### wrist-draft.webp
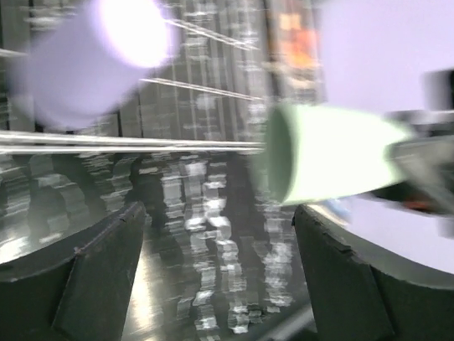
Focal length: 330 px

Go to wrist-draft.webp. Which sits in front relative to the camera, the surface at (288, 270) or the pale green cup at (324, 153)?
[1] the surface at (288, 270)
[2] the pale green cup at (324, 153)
[2]
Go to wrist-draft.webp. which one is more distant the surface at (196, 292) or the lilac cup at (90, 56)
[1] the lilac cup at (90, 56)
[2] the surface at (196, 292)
[2]
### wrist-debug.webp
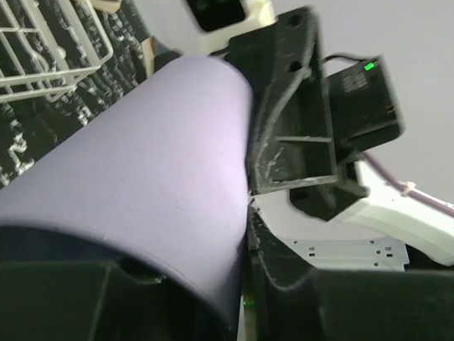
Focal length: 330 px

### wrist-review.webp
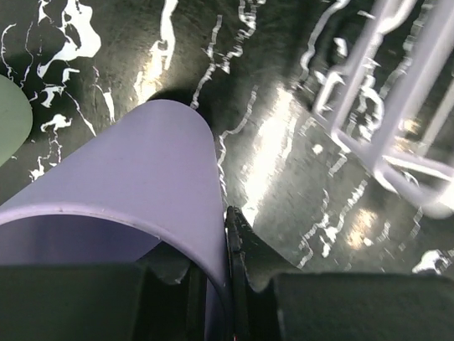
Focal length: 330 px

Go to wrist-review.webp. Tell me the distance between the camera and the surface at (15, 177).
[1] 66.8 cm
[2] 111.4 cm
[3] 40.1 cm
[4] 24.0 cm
[4]
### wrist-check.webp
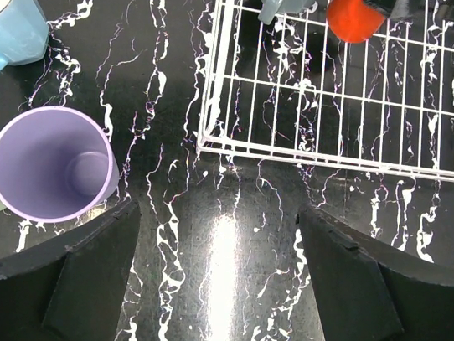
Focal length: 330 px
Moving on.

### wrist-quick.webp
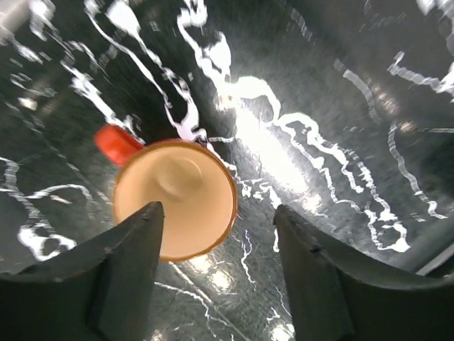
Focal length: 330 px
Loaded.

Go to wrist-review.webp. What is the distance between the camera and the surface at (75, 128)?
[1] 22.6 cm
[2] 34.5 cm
[1]
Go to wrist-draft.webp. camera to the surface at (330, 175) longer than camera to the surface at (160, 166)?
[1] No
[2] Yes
[1]
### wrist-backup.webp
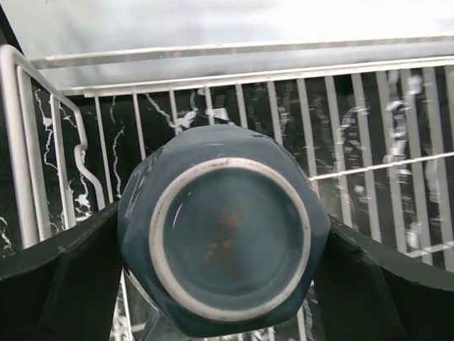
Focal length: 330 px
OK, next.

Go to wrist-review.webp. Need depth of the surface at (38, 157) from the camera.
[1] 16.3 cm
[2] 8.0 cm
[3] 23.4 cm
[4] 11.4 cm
[3]
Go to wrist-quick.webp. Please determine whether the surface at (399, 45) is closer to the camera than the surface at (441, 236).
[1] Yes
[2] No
[1]
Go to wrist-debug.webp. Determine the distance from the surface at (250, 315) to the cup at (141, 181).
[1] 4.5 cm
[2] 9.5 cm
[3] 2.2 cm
[1]
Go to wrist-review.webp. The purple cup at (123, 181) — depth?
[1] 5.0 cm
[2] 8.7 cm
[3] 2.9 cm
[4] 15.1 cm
[2]
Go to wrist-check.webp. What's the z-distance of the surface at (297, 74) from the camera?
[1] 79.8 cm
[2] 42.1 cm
[2]
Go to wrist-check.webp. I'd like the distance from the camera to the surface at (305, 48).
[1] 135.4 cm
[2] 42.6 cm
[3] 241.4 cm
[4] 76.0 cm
[2]
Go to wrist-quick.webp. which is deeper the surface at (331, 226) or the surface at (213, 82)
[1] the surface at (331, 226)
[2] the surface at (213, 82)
[1]
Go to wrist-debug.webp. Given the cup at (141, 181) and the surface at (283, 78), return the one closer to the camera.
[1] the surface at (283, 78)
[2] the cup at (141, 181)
[2]
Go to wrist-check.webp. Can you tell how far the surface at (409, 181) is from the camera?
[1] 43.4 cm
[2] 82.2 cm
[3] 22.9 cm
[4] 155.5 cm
[1]
